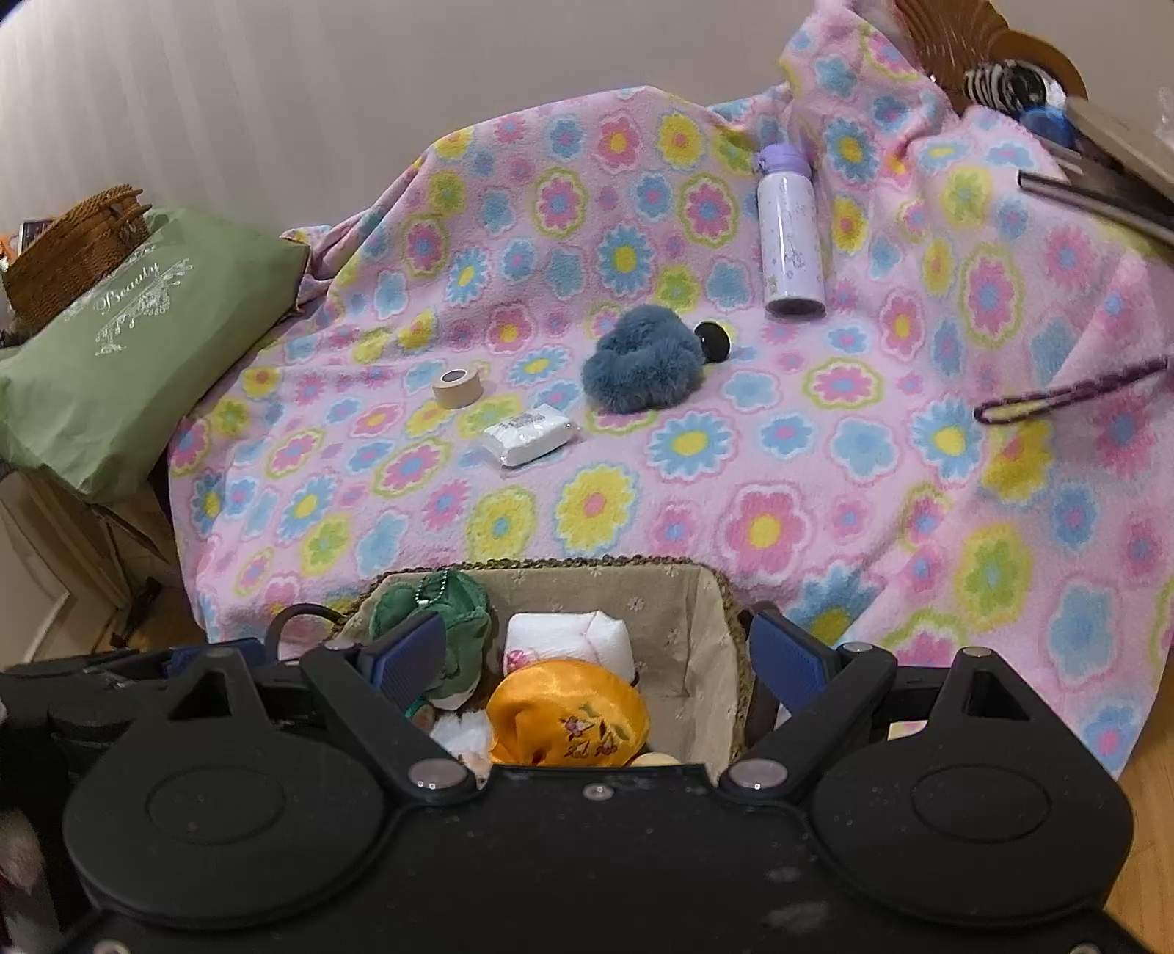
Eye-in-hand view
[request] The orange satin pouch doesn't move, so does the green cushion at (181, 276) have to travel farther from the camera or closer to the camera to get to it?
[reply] closer
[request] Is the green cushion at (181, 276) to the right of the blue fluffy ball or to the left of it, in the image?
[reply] left
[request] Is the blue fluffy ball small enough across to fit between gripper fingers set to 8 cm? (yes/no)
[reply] no
